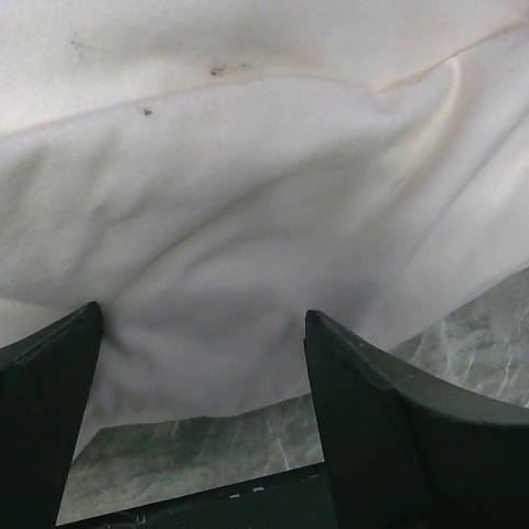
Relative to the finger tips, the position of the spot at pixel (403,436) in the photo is lower.
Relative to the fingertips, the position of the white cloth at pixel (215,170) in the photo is higher.
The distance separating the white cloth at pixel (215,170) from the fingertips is 50 mm.
